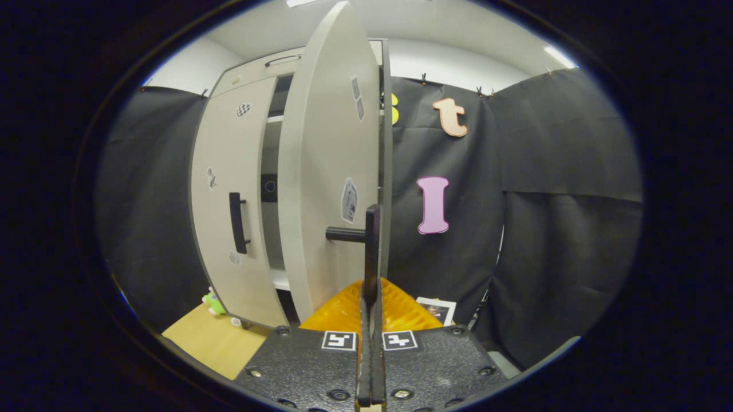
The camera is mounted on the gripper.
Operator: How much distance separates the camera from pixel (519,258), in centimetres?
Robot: 71.8 cm
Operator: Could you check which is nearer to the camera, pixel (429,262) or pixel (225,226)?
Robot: pixel (225,226)
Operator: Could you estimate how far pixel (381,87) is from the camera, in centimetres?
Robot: 29.5 cm
